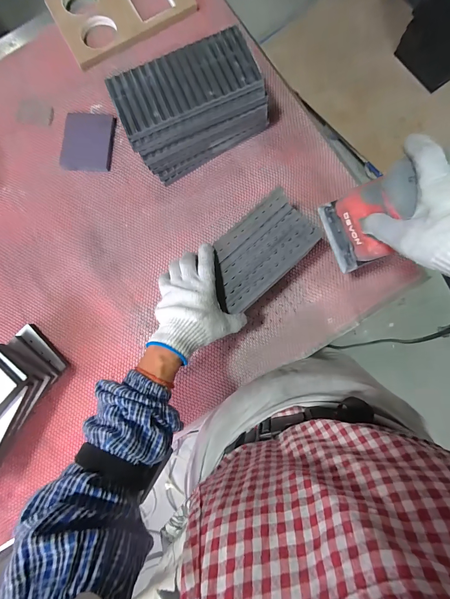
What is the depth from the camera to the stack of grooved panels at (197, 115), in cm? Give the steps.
Edges: (127, 136), (263, 78)
Actual span across the view ≈ 28.0 cm
Apparent span = √((263 − 127)² + (136 − 78)²) = 148 px
Focal length ≈ 290 px
Distance = focal length × actual span / apparent span = 290 × 28.0 / 148 = 54.9 cm
